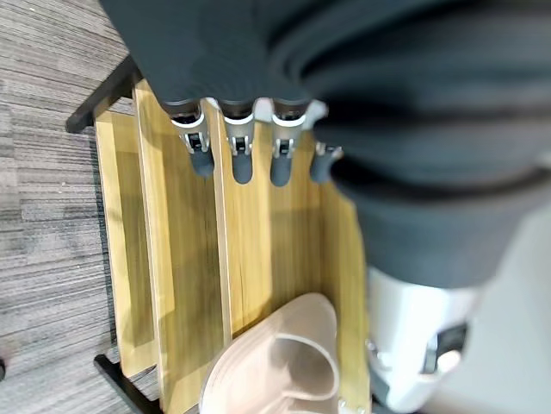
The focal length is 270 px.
- For this image, determine the depth of the surface at (283, 156).
- about 15.8 cm
- Which is the more faraway one, the surface at (254, 53) or the surface at (132, 341)?
- the surface at (132, 341)
- Measure how much further back the surface at (135, 83) is relative to the surface at (370, 306).
- about 28.1 cm
- Camera distance of the surface at (188, 324)?
- about 44.1 cm
- what depth is the surface at (44, 103) at
- about 50.4 cm
